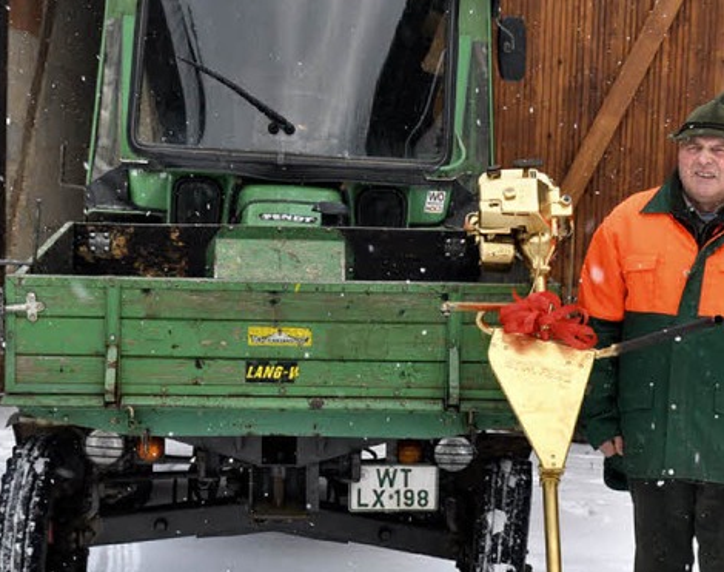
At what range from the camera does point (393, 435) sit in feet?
15.2

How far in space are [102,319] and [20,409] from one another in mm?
415

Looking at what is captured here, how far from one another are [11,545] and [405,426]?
124cm

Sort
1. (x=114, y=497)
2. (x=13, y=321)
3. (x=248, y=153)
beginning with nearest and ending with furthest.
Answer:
(x=13, y=321) < (x=114, y=497) < (x=248, y=153)

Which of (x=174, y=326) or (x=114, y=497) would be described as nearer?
(x=174, y=326)

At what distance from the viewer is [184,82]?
6.39m

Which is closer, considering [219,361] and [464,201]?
[219,361]

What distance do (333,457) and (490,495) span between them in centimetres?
50

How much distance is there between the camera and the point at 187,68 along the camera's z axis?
640 centimetres

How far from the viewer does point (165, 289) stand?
4474mm

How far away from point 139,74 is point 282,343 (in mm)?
2353

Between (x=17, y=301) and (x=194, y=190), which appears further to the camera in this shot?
(x=194, y=190)

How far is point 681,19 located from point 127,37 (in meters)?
4.08

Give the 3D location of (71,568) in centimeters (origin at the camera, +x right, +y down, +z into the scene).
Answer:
(-94, 91, 510)

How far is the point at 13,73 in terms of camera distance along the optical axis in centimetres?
1058

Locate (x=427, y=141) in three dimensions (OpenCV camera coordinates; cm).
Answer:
(27, -60, 650)

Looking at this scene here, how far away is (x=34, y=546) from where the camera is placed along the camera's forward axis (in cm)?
475

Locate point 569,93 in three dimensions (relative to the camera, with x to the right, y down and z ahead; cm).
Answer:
(125, -117, 947)

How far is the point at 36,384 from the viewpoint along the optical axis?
14.5 ft

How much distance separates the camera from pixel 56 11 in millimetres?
10880

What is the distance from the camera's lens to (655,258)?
409 cm

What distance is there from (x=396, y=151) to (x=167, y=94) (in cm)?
96

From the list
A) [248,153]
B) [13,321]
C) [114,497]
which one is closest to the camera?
[13,321]
